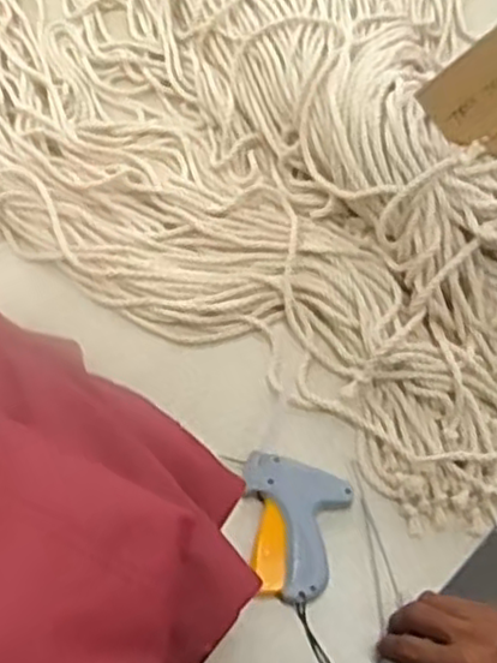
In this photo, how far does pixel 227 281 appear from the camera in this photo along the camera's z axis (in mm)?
774

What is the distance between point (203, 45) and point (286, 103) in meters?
0.13

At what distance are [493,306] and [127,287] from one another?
336mm

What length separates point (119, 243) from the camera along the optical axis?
796 millimetres

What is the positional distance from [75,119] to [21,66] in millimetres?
91

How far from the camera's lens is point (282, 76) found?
83.6 cm

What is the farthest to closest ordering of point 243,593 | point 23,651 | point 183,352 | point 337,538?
point 183,352
point 337,538
point 243,593
point 23,651

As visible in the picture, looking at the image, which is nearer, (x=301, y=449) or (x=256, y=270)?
(x=301, y=449)

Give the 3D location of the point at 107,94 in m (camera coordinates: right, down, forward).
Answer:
(-0.151, -0.251, 0.892)

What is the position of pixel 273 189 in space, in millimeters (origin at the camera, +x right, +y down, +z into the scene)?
(24, -136, 803)

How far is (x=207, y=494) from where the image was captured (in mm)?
422

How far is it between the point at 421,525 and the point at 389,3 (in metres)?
0.57

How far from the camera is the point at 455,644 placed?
0.56 metres

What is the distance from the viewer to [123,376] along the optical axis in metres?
0.74

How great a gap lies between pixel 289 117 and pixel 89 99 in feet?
0.72

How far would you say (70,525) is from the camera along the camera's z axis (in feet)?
1.09

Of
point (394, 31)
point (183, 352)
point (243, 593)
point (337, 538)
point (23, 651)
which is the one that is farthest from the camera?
point (394, 31)

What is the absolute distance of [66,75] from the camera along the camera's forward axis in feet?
2.95

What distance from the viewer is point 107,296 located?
77.4cm

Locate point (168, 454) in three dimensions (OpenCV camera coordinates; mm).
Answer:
(-42, 65, 416)

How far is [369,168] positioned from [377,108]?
0.166 ft

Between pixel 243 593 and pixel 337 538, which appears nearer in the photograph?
pixel 243 593
